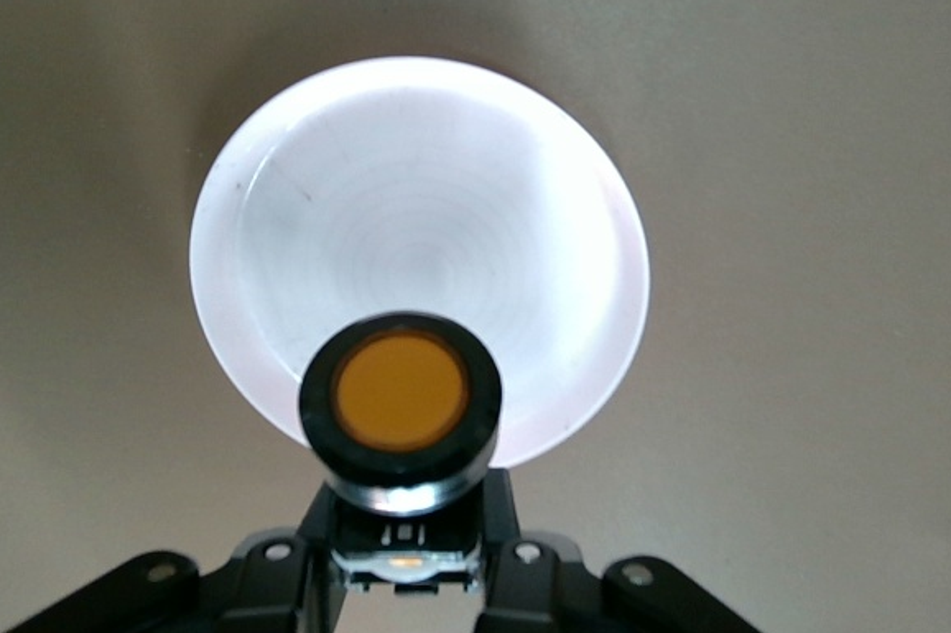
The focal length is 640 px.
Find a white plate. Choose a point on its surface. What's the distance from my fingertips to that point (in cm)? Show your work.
Where the fingertips would meet: at (422, 507), depth ~ 16.4 cm
White plate: at (400, 183), depth ~ 25.4 cm
Ahead = object depth - fingertip depth = 25.4 - 16.4 = 9.0 cm
Right of the fingertips ~ -1.5 cm
Down from the fingertips ~ -9.6 cm
Straight-line distance = sqrt(ahead**2 + right**2 + down**2) = sqrt(9.0**2 + (-1.5)**2 + (-9.6)**2) = 13.2 cm
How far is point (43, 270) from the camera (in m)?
0.281
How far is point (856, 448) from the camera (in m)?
0.298
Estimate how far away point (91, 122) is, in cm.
25.3
